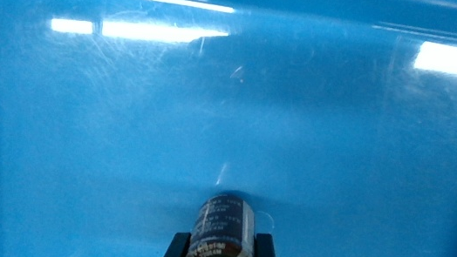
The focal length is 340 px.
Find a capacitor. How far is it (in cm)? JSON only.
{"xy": [220, 249], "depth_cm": 12.8}
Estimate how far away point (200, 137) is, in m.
0.170
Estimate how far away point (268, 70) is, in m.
0.160
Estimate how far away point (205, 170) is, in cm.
17.5
